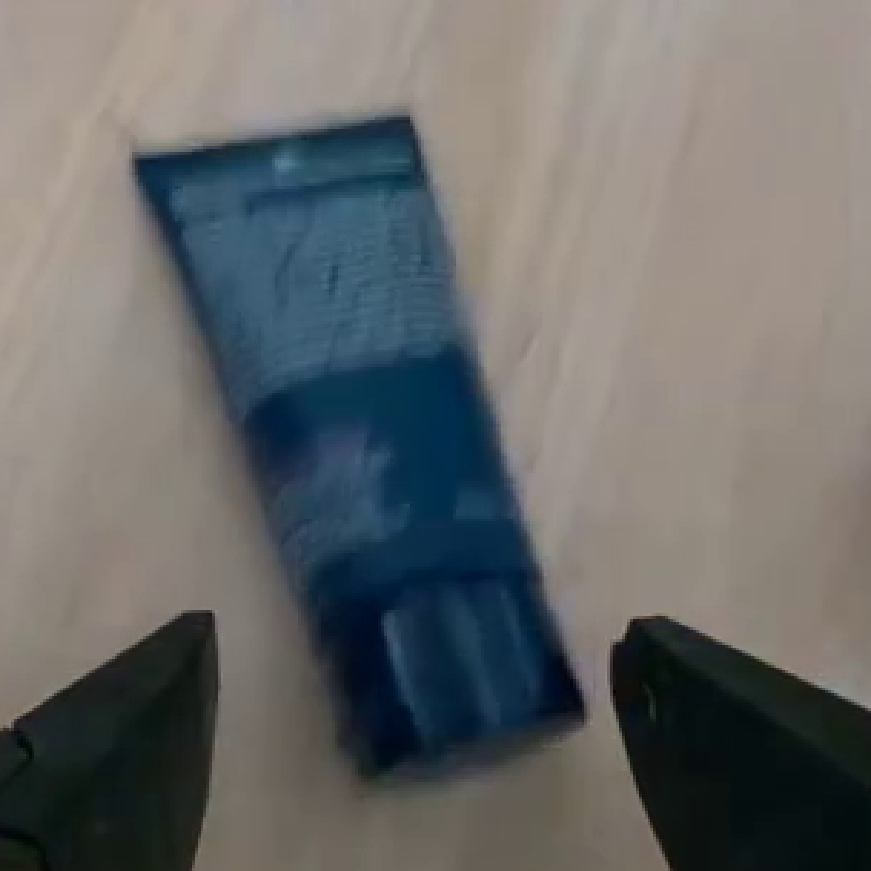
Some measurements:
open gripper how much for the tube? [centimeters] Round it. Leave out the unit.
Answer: 3
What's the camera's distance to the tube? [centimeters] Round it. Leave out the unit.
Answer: 11
